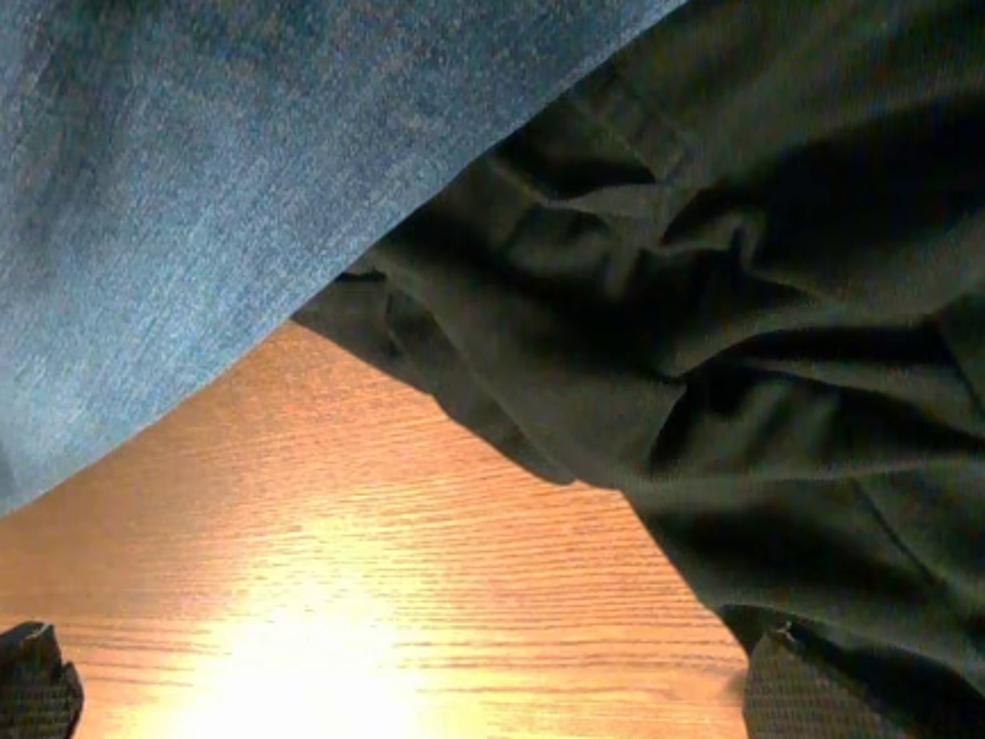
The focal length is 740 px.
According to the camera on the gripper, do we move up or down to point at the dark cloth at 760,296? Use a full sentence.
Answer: Pointing the TCP at the dark cloth at 760,296 means moving it in the image up.
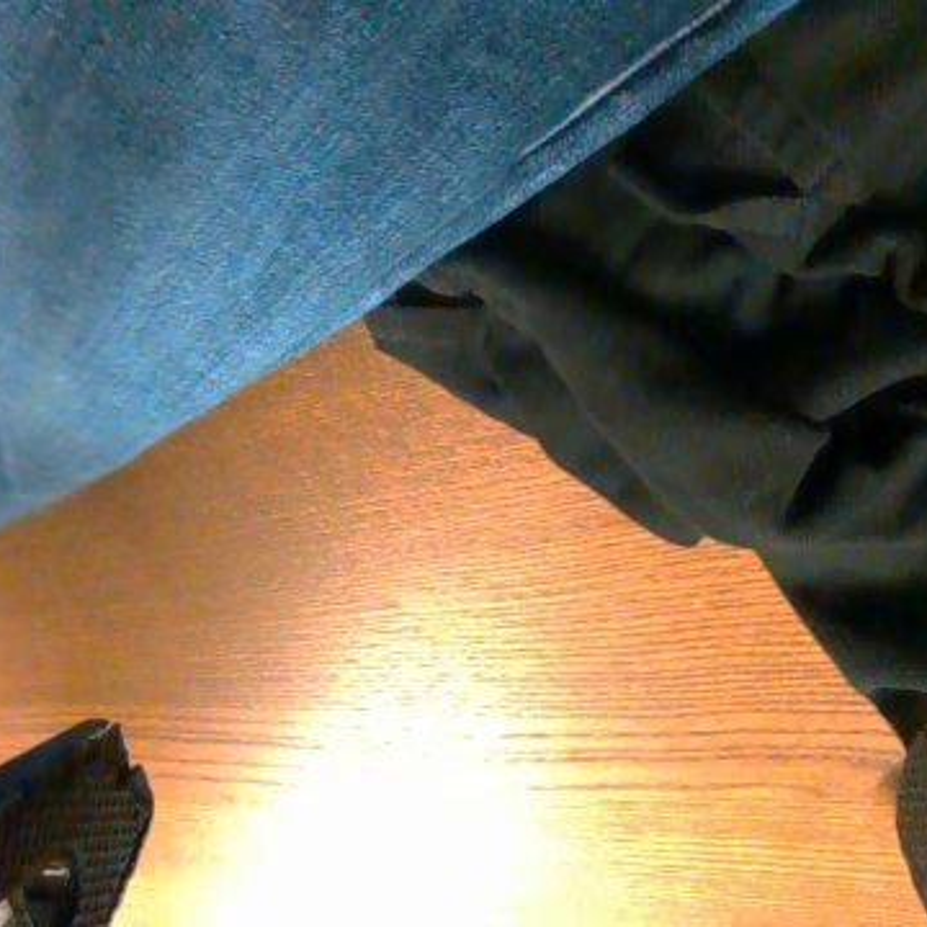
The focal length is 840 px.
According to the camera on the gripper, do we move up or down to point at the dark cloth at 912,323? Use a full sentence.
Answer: Pointing the TCP at the dark cloth at 912,323 means moving it in the image up.
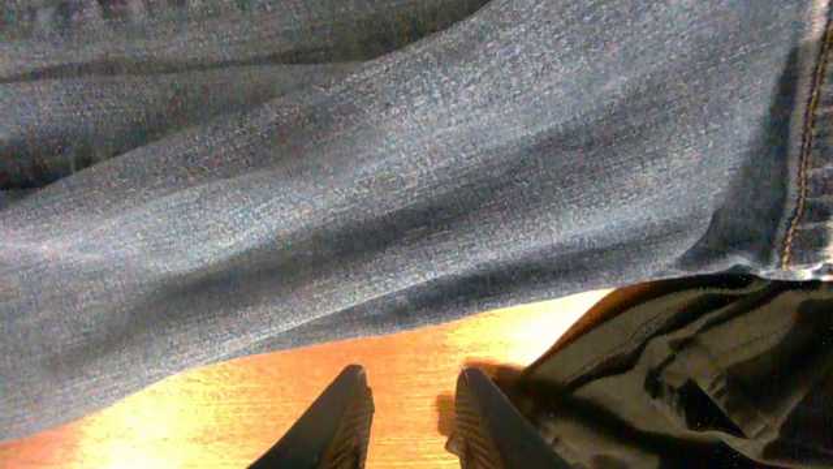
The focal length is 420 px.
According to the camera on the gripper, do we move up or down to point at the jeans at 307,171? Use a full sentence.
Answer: Pointing the TCP at the jeans at 307,171 means moving it in the image up.
